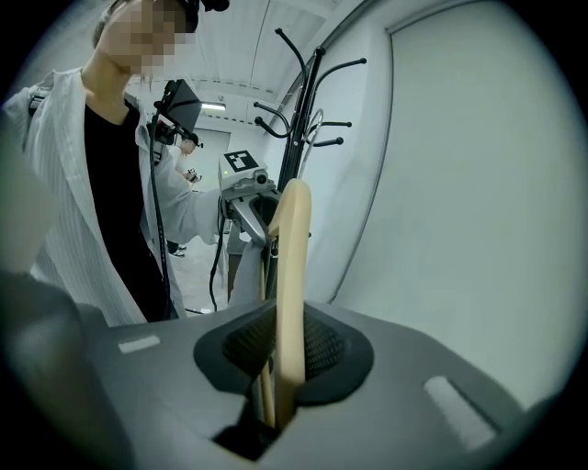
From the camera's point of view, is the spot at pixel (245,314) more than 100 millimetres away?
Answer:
No
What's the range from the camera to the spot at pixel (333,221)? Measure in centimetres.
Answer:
~67.5 centimetres
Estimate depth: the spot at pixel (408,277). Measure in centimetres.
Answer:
~43.5 centimetres
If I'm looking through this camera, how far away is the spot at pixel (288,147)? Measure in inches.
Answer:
~14.7 inches
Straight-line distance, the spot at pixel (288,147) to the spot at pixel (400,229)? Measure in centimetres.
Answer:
~53.3 centimetres
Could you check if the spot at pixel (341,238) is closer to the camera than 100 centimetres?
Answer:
Yes
